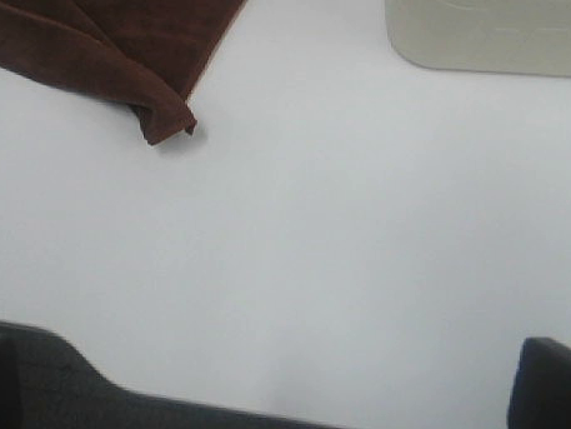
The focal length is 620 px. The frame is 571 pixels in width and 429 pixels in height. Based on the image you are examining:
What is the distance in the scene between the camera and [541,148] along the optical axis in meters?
0.415

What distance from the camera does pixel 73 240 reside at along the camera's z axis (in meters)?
0.364

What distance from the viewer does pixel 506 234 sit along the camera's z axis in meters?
0.388

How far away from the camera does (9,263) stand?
0.355m

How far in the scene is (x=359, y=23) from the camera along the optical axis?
44.2cm

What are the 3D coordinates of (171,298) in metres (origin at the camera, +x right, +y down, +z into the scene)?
(-0.065, 0.048, 0.355)

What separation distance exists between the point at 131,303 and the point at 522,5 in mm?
279

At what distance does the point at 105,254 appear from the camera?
1.188 ft

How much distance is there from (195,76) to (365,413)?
0.233m

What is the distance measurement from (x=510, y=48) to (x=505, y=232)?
0.118m

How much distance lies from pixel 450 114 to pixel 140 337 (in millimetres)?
244

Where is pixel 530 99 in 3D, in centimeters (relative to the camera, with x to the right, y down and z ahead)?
(16.4, -7.7, 42.9)

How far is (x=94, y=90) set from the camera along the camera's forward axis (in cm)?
39.1

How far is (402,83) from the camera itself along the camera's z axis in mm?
426

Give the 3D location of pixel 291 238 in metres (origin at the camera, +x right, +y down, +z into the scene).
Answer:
(0.004, 0.014, 0.376)

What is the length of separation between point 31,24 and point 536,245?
0.349 m

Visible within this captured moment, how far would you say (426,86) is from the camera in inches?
16.78

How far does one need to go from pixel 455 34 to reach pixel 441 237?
0.411 feet
